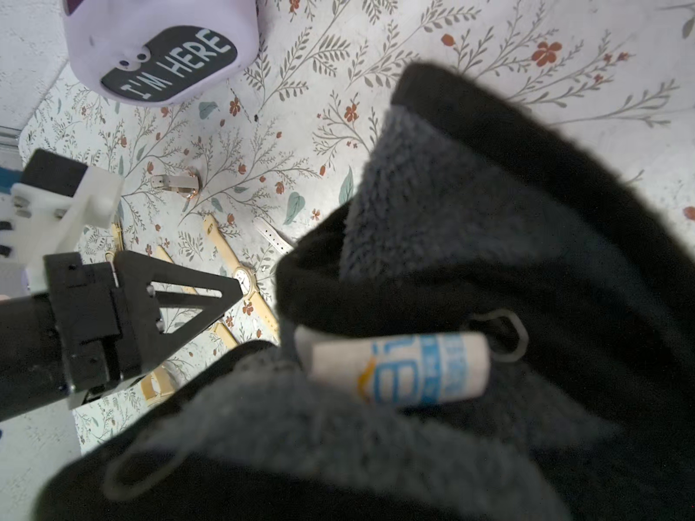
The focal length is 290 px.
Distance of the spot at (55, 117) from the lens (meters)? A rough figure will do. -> 0.53 meters, roughly.
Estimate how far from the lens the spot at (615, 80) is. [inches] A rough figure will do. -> I'd estimate 6 inches.
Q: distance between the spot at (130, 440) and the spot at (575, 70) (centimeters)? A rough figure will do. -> I get 25 centimeters.
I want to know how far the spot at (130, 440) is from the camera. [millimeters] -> It's roughly 66 millimeters from the lens.
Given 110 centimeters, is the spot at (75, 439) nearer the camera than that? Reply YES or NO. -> YES
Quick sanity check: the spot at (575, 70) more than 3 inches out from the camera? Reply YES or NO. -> YES
